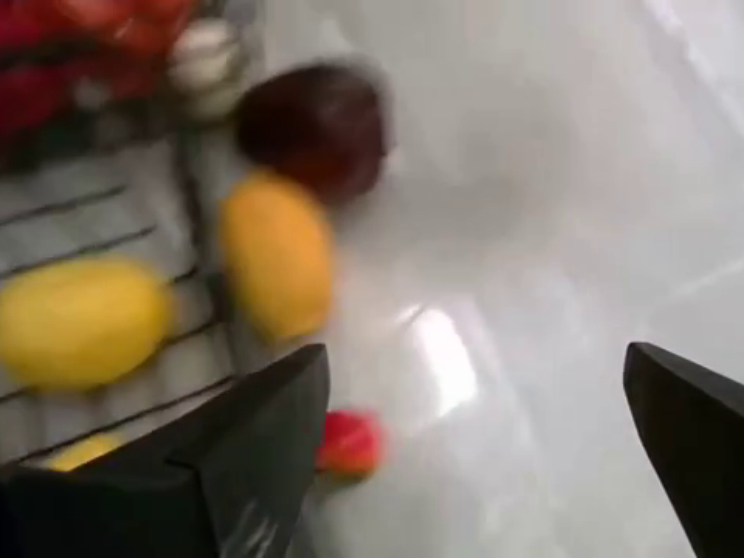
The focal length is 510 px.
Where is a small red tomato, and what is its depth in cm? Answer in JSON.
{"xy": [351, 451], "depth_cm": 21.5}
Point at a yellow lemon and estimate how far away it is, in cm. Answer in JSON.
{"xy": [75, 324], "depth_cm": 19.7}
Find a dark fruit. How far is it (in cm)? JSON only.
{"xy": [309, 115], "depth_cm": 23.4}
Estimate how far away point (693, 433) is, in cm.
8.2
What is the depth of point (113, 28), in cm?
21.7
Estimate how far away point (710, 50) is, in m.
0.37
